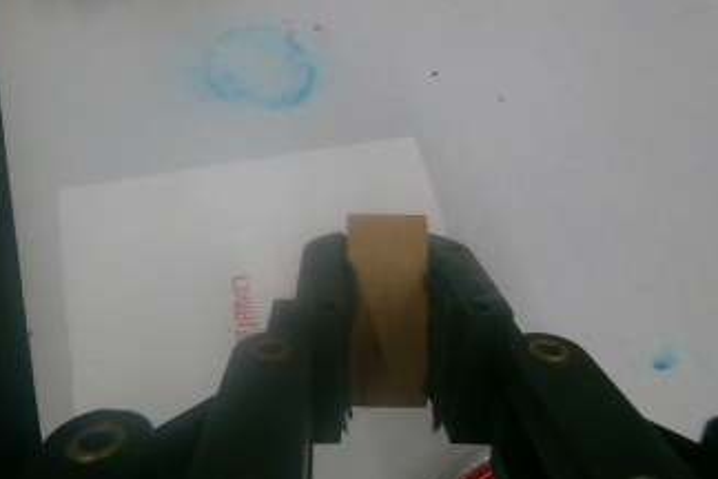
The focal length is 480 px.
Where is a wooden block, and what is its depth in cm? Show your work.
Position in the image: (386, 238)
Opposite edges: (387, 216), (387, 404)
Apparent size = 404 - 216 = 188 px
Actual size ≈ 3.6 cm
Distance = focal length × actual size / apparent size = 480 × 3.6 / 188 = 9.2 cm
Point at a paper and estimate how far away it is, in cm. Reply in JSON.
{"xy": [185, 240], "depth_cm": 18.2}
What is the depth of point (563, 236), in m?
0.205
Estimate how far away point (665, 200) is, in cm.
21.9
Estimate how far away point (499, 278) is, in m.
0.194
